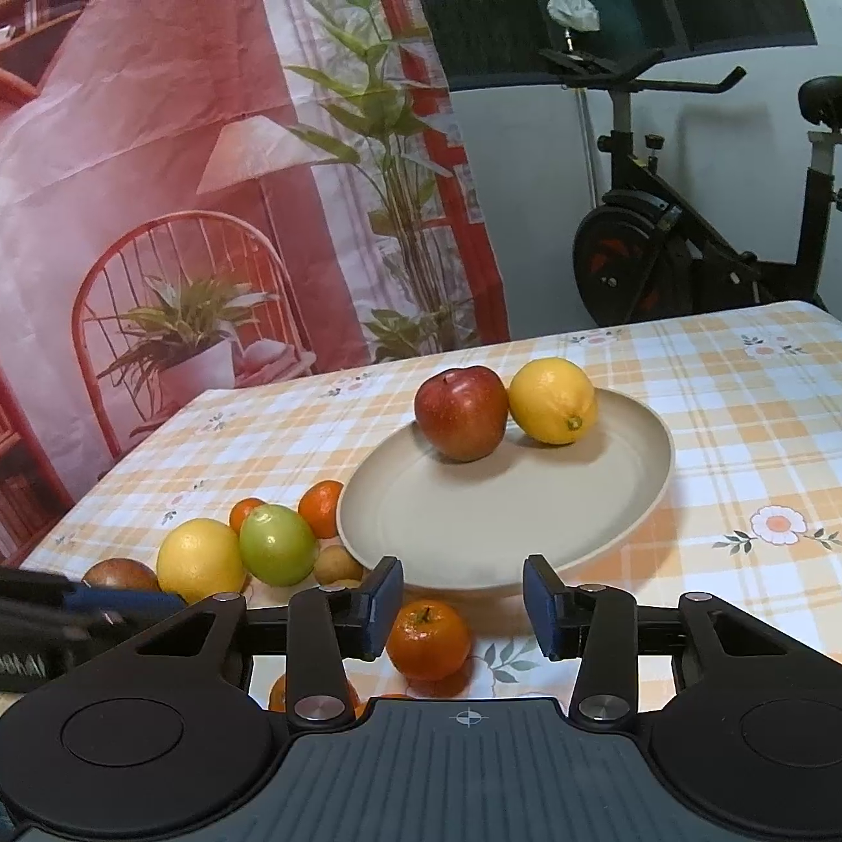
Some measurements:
Input: Suppose the green apple seen at (x=278, y=542) is rotated so it points at the lemon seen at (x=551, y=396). Does it then point right or left in the camera's view?
Output: right
Input: In a mirror-image copy of this picture, where would the red apple seen at (x=461, y=407) be relative to the green apple seen at (x=278, y=542): left or right?
Output: left
Input: If the lemon were slid sideways to the nearer side edge of the photo, which edge would it reach, left or right?
Output: right
Input: Compared with the lemon, does the green apple seen at (x=278, y=542) have more room between it and the photo's bottom edge?
Output: no
